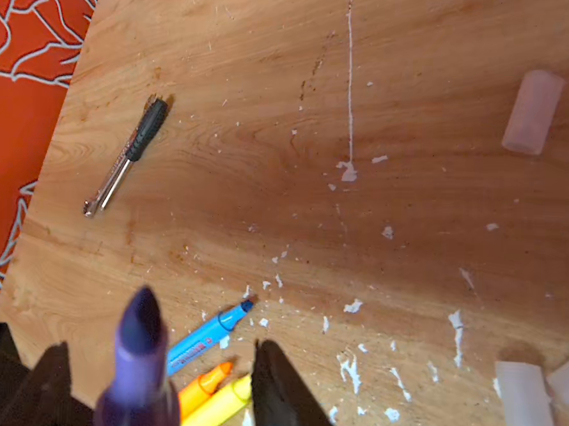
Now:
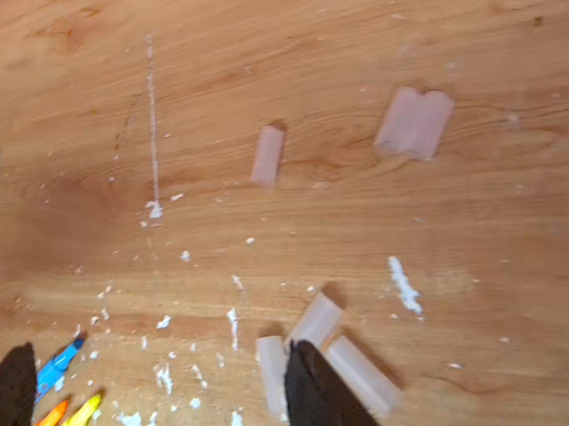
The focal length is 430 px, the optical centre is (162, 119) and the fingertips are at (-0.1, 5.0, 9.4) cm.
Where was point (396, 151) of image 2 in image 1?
out of view
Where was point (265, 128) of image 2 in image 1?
[531, 73]
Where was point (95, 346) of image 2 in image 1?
[265, 313]
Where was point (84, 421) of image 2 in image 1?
[249, 390]
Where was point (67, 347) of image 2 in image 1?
[235, 307]
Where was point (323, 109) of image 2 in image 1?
out of view
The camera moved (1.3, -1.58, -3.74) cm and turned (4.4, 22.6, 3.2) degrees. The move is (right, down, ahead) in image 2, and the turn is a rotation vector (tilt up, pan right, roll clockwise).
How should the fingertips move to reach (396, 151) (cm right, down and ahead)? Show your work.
Match in image 1: out of view, so can't triangulate
Estimated depth ≈ 25.5 cm
Right of the camera ≈ 13.9 cm
Down from the camera ≈ 1.7 cm
Offset = (right, down, depth) - fingertips = (13.9, 1.7, 25.5) - (-0.1, 5.0, 9.4) = (14.0, -3.3, 16.1) cm
Between the fingers? no
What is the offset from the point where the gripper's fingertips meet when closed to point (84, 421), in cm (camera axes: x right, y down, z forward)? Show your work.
Match in image 1: (249, 390)
Lens distortion: small, but non-square pixels can throw off triangulation
Estimated depth ≈ 30.0 cm
Right of the camera ≈ -5.4 cm
Down from the camera ≈ 19.8 cm
Offset = (right, down, depth) - fingertips = (-5.4, 19.8, 30.0) - (-0.1, 5.0, 9.4) = (-5.3, 14.8, 20.6) cm
Between the fingers? no
